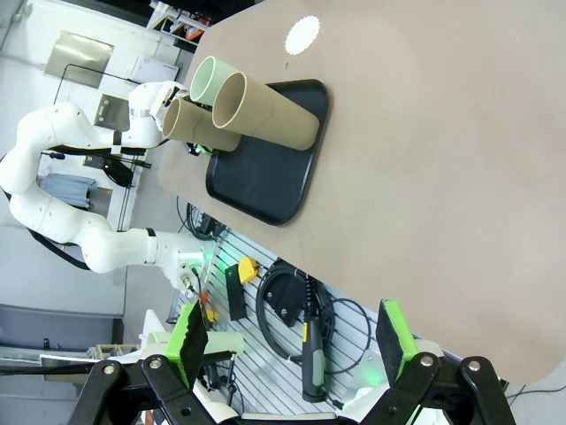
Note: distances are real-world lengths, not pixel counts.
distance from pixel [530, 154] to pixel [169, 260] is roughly 945 mm
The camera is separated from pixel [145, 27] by 3400 mm.
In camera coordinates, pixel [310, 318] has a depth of 602 mm.
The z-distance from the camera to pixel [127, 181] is 3912 mm.
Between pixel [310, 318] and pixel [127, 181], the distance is 4019 mm.
